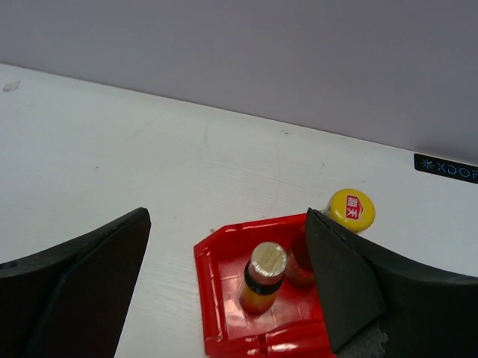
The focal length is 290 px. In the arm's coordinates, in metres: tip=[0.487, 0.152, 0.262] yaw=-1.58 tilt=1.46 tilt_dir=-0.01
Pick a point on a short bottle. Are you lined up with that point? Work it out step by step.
Short bottle: at (264, 268)
Spot straight below the gripper: (231, 303)
Gap right in the picture ≈ 0.028 m
Gap up in the picture ≈ 0.000 m
Picture right, in the arm's axes = (cos(yaw), sin(yaw)) = (cos(-1.58), sin(-1.58)) = (-0.009, -1.000)
Picture up, in the arm's axes = (-sin(yaw), cos(yaw)) = (1.000, -0.009)
Move = gap right · picture right + gap up · picture up = 0.028 · (-0.009, -1.000) + 0.000 · (1.000, -0.009) = (0.000, -0.028) m
Goal = tip + move = (0.487, 0.152) + (0.000, -0.028) = (0.487, 0.124) m
Distance to move = √(0.000² + (-0.028)²) = 0.028 m
Lined up (within 0.02 m)? 0.028 ≥ 0.02, so no
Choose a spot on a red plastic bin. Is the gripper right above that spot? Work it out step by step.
Red plastic bin: at (289, 331)
Spot straight below the gripper: (231, 303)
Gap right in the picture ≈ 0.055 m
Gap up in the picture ≈ -0.036 m
Picture right, in the arm's axes = (cos(yaw), sin(yaw)) = (cos(-1.58), sin(-1.58)) = (-0.009, -1.000)
Picture up, in the arm's axes = (-sin(yaw), cos(yaw)) = (1.000, -0.009)
Move = gap right · picture right + gap up · picture up = 0.055 · (-0.009, -1.000) + (-0.036) · (1.000, -0.009) = (-0.036, -0.055) m
Goal = tip + move = (0.487, 0.152) + (-0.036, -0.055) = (0.451, 0.097) m
Distance to move = √((-0.036)² + (-0.055)²) = 0.066 m
Lined up (within 0.02 m)? 0.066 ≥ 0.02, so no
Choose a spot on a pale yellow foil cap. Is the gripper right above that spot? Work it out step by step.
Pale yellow foil cap: at (349, 208)
Spot straight below the gripper: (231, 303)
Gap right in the picture ≈ 0.085 m
Gap up in the picture ≈ 0.031 m
Picture right, in the arm's axes = (cos(yaw), sin(yaw)) = (cos(-1.58), sin(-1.58)) = (-0.009, -1.000)
Picture up, in the arm's axes = (-sin(yaw), cos(yaw)) = (1.000, -0.009)
Move = gap right · picture right + gap up · picture up = 0.085 · (-0.009, -1.000) + 0.031 · (1.000, -0.009) = (0.030, -0.085) m
Goal = tip + move = (0.487, 0.152) + (0.030, -0.085) = (0.517, 0.067) m
Distance to move = √(0.030² + (-0.085)²) = 0.090 m
Lined up (within 0.02 m)? 0.090 ≥ 0.02, so no
